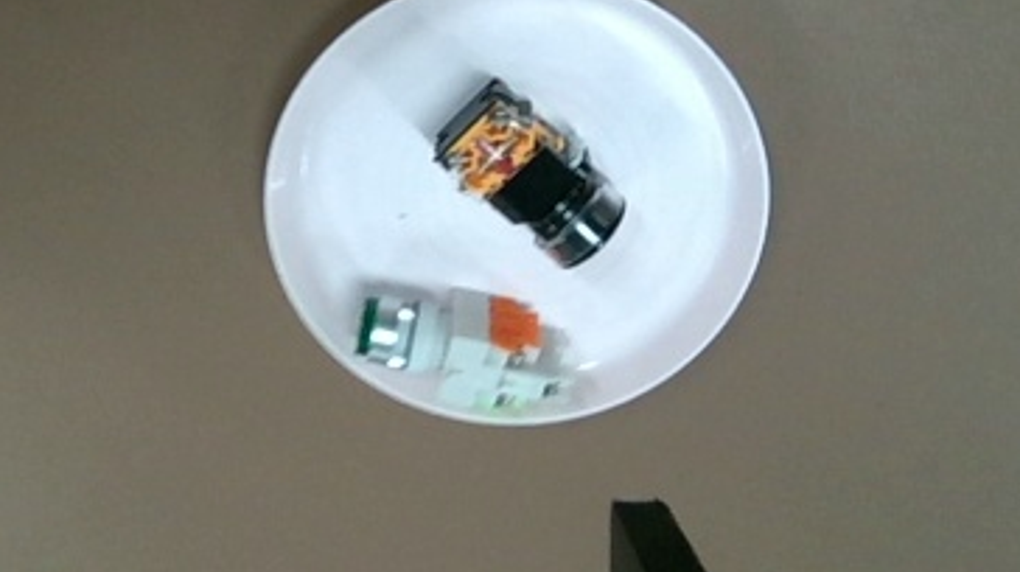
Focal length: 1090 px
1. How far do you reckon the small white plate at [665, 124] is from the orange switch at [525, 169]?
~2.3in.
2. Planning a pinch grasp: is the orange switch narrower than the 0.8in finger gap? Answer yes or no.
No.
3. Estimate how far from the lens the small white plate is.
~15.6in.
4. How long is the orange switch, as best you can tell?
~2.7in.
